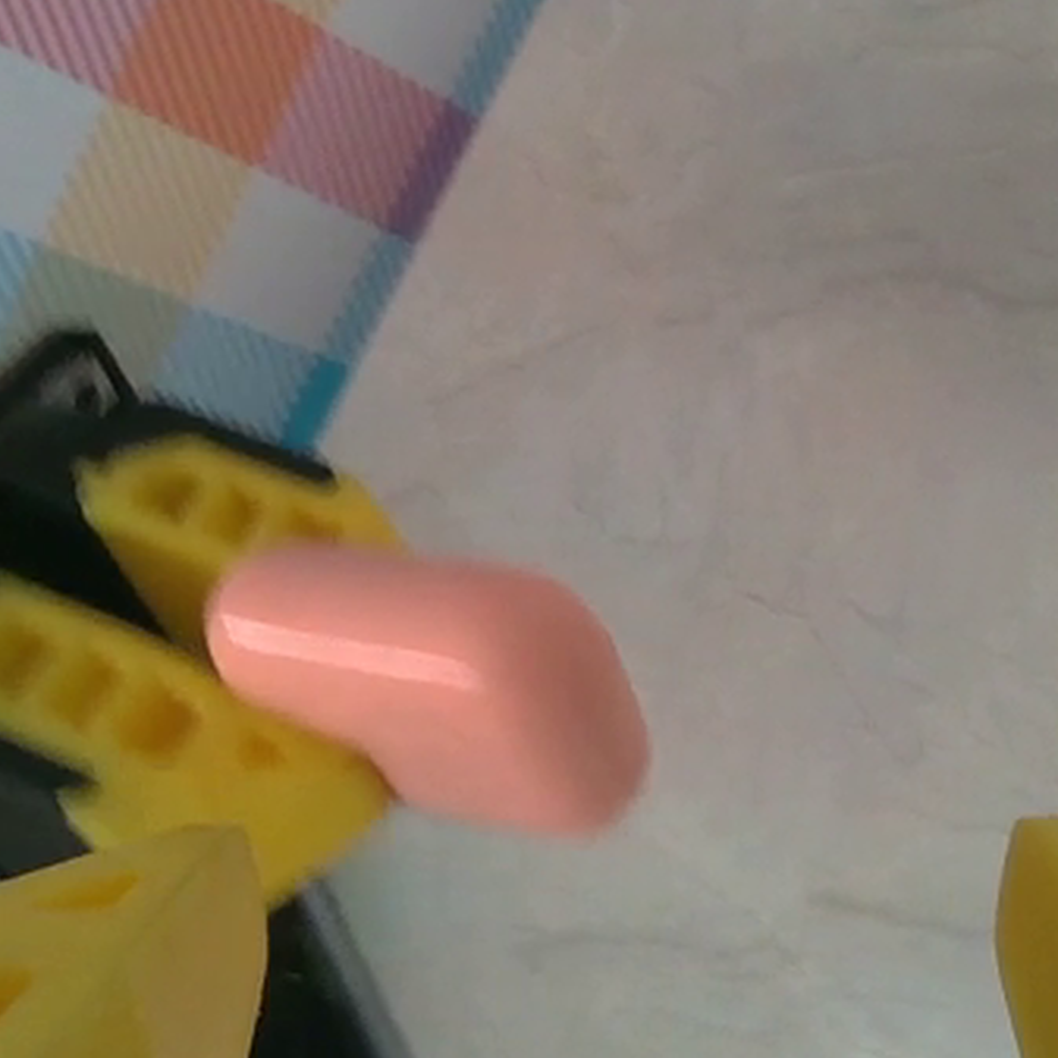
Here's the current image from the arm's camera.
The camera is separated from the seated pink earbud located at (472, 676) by 14 cm.
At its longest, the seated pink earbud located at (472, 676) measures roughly 6 cm.
